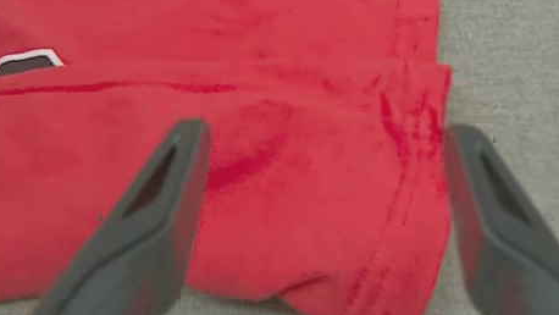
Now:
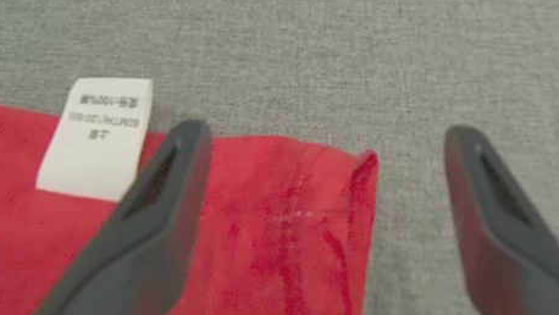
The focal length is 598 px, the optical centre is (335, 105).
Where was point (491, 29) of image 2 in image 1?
out of view
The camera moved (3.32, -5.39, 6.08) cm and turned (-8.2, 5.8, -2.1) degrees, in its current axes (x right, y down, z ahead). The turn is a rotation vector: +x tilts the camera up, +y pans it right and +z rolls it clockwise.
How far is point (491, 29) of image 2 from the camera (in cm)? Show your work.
In image 1: out of view, so can't triangulate
Estimated depth ≈ 19.5 cm
